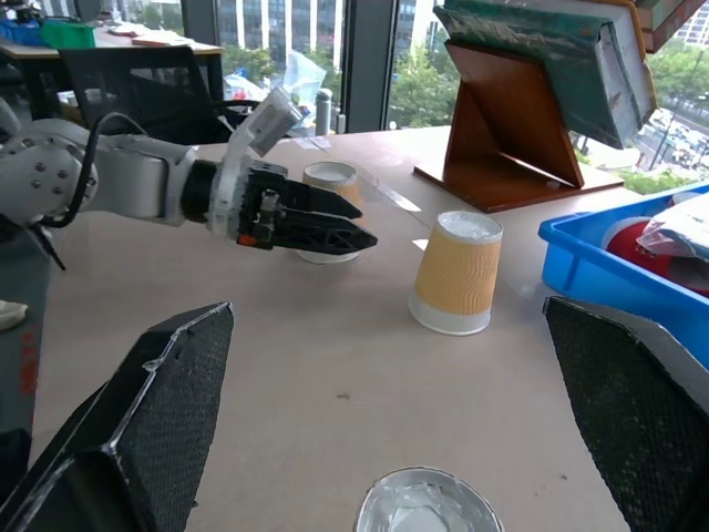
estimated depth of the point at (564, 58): 46.6 cm
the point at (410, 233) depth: 52.0 cm
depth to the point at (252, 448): 26.1 cm
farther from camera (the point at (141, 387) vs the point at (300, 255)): the point at (300, 255)
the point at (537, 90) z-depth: 53.5 cm
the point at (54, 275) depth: 39.6 cm
